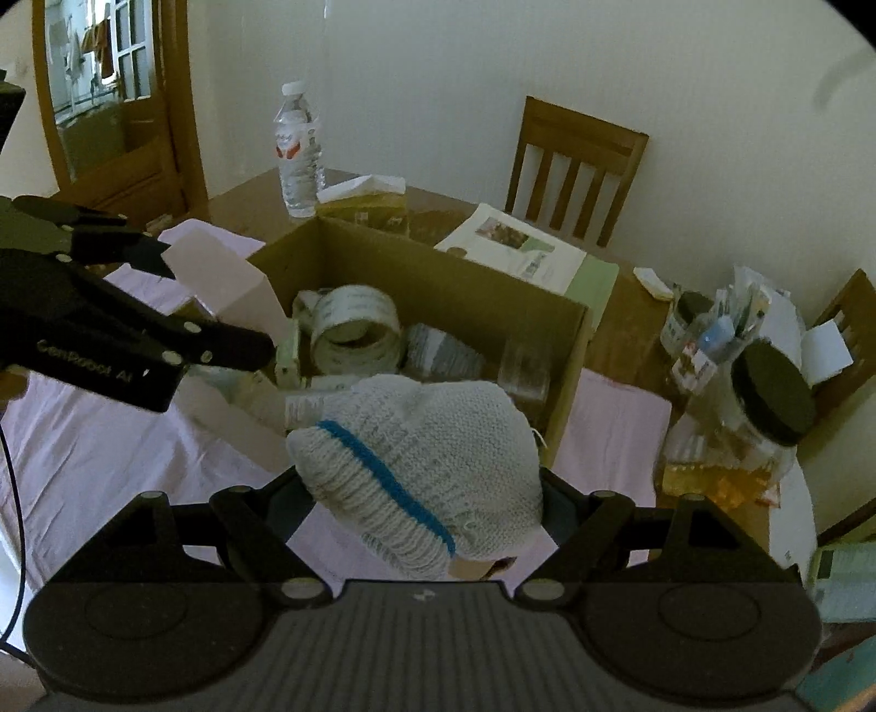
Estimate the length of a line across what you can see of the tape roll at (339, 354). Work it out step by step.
Real size ≈ 7.4 cm
Edges: (312, 331), (401, 331)
Size in the image = 401 - 312 = 89 px
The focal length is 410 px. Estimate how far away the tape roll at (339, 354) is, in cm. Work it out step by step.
Depth = focal length * real size / size in the image = 410 * 7.4 / 89 = 34.1 cm
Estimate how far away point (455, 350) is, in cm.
36.4
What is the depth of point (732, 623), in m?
0.04
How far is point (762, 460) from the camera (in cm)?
23.0
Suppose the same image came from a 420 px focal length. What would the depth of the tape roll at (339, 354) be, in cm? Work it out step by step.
Depth = focal length * real size / size in the image = 420 * 7.4 / 89 = 34.9 cm
